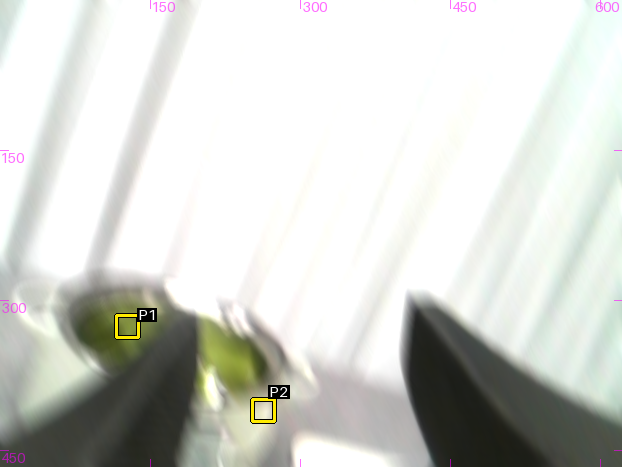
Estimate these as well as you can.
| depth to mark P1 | 22.2 inches |
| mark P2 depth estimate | 17.5 inches |
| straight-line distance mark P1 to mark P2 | 8.3 inches |
